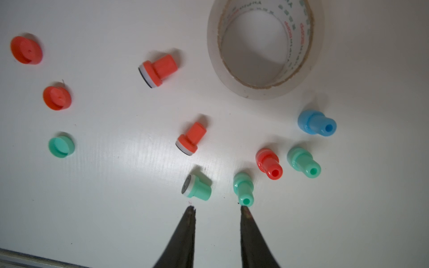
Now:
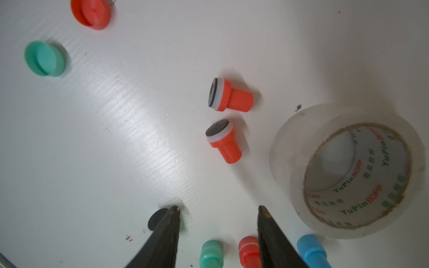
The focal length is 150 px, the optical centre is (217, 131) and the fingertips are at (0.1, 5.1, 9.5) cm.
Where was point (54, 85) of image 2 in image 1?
[76, 157]
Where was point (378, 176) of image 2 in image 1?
[296, 17]
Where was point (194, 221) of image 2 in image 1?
[214, 171]
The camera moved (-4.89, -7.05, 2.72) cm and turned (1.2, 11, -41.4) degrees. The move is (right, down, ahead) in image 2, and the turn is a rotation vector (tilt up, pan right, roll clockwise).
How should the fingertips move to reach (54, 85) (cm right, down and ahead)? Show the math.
Match in image 1: (76, 157)
Lens distortion: small, but non-square pixels can throw off triangulation
Depth by eye ~ 13.4 cm
Right of the camera ~ -14.6 cm
Down from the camera ~ -3.8 cm
From the fingertips = (right, down, depth) - fingertips = (-14.6, -3.8, 13.4) - (0.1, 5.1, 9.5) = (-14.7, -8.9, 3.9) cm
Between the fingers? no
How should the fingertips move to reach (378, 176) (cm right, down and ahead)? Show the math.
Match in image 1: (296, 17)
Lens distortion: small, but non-square pixels can throw off triangulation
Depth by eye ~ 13.5 cm
Right of the camera ~ 14.5 cm
Down from the camera ~ 3.8 cm
From the fingertips = (right, down, depth) - fingertips = (14.5, 3.8, 13.5) - (0.1, 5.1, 9.5) = (14.4, -1.3, 4.0) cm
Between the fingers? no
